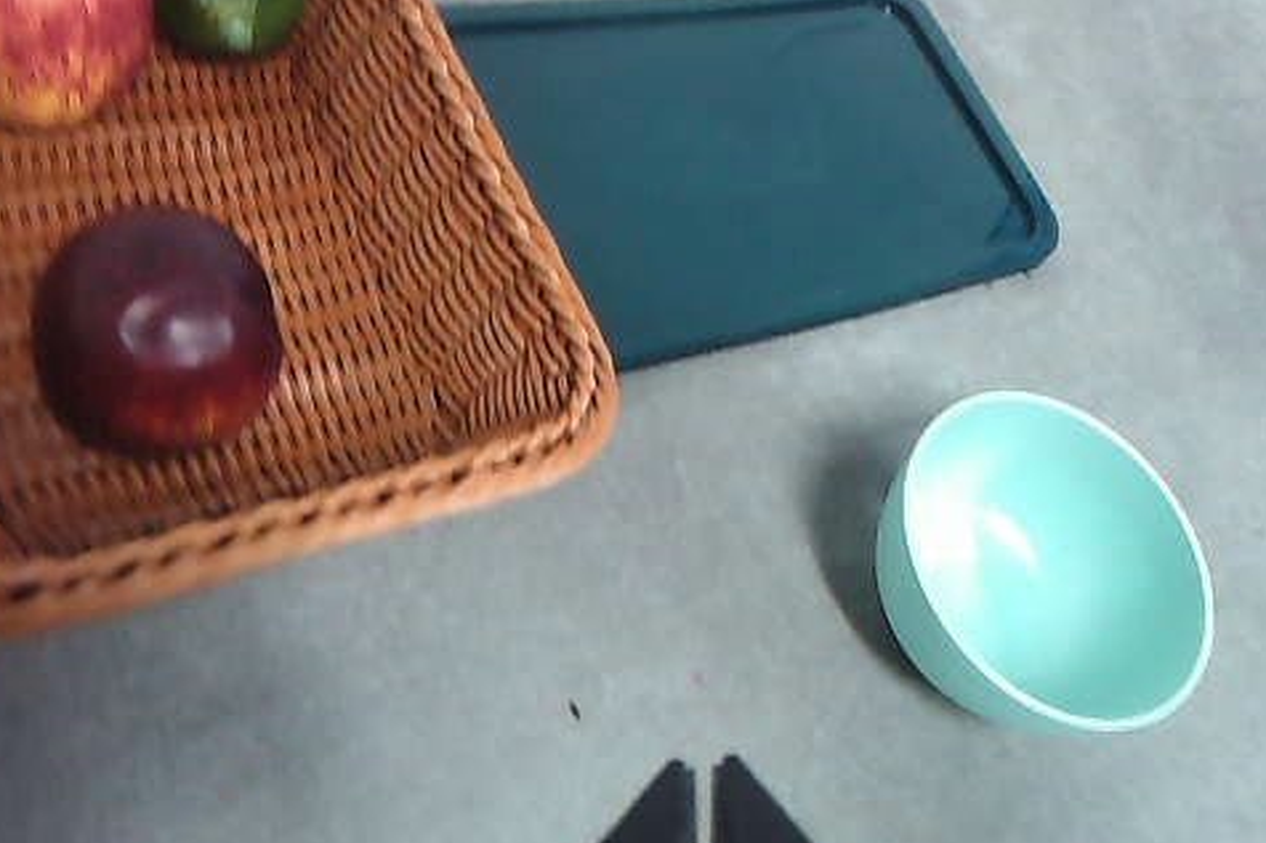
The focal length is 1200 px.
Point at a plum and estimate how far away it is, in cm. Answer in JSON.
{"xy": [160, 325], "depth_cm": 30.4}
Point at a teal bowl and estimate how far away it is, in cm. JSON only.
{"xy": [1049, 565], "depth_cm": 46.0}
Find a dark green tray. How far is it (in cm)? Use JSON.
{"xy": [740, 158], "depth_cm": 50.2}
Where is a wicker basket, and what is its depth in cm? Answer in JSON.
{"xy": [432, 288], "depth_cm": 38.7}
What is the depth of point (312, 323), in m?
0.385
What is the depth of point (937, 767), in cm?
41.3
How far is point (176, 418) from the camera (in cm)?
31.3
